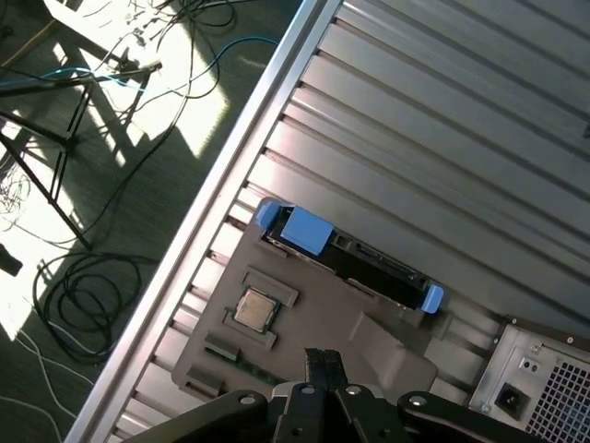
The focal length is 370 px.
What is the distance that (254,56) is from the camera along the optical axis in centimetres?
122.9

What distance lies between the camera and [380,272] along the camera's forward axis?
0.221m

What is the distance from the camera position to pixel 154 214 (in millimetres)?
1201

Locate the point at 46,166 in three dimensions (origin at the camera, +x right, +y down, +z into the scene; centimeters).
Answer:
(-81.9, -19.7, 118.8)

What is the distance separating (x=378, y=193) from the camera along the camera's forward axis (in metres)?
0.381

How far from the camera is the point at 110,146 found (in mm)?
1203

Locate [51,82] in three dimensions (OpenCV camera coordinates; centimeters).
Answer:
(-65.5, -38.6, 96.8)

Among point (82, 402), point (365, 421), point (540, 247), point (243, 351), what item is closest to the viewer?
point (365, 421)

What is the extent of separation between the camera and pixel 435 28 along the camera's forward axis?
39.1cm

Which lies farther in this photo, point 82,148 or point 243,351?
point 82,148

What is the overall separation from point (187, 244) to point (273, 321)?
0.117 m

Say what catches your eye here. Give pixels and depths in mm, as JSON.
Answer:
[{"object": "tray", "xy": [323, 305], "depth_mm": 365}, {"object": "disk", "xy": [359, 259], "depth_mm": 221}]

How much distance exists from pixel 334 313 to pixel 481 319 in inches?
6.19

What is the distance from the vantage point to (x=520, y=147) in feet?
1.275

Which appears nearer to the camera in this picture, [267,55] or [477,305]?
[477,305]

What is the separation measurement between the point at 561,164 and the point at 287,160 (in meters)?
0.297

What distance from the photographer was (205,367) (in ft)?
1.170

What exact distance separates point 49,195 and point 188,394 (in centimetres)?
97.2
